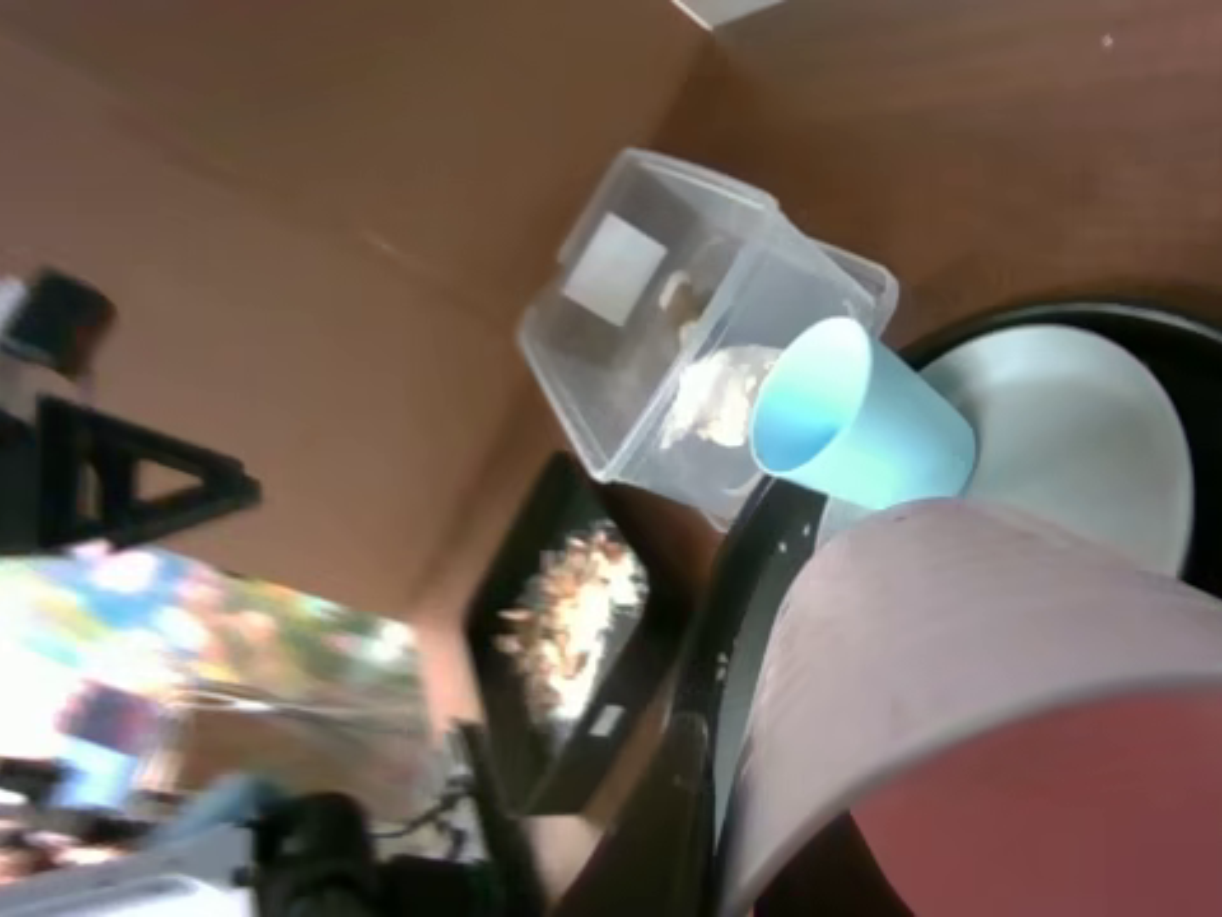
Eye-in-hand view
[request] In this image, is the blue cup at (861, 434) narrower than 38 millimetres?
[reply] Nope.
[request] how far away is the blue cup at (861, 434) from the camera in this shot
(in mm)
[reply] About 337 millimetres.
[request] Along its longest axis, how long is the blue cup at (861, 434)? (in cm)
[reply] About 10.3 centimetres.
